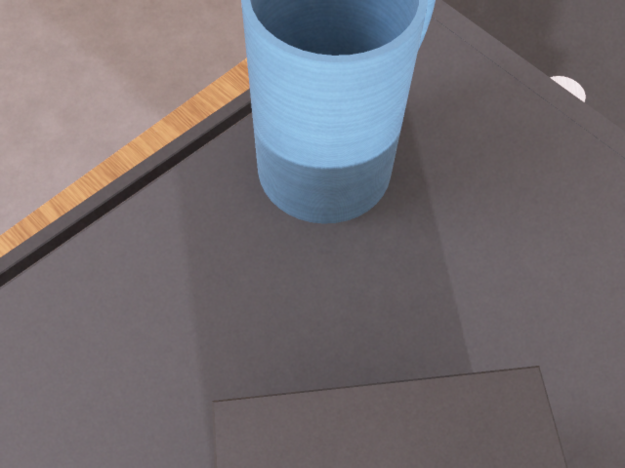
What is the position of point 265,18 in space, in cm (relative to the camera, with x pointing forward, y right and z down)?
(26.6, -1.9, -8.5)

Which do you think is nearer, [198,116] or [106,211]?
[106,211]

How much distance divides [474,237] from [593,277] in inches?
2.17

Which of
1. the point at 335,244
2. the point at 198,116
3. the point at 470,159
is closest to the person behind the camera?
the point at 335,244

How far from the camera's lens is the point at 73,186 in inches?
26.89

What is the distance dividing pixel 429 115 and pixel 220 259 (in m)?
0.131

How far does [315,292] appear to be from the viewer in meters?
0.299

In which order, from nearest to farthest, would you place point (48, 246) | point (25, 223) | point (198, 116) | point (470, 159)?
point (470, 159) < point (48, 246) < point (25, 223) < point (198, 116)

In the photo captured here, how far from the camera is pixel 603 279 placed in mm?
304

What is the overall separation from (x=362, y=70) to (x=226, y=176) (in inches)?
4.71

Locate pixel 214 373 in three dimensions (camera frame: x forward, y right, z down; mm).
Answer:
(281, -41, 58)

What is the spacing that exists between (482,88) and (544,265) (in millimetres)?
104

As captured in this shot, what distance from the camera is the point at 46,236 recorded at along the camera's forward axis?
49.3cm

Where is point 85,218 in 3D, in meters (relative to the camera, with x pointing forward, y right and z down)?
(0.505, -0.169, -0.011)

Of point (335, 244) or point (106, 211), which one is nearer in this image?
point (335, 244)

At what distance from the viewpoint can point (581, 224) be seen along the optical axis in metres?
0.318

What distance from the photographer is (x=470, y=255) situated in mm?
309

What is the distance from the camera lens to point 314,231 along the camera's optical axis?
1.028 ft

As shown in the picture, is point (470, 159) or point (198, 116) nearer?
point (470, 159)

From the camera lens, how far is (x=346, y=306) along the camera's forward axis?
29.6 cm

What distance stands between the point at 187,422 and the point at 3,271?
272 millimetres

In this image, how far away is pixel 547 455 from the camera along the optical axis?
19.7 centimetres

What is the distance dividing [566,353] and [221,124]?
34.6cm
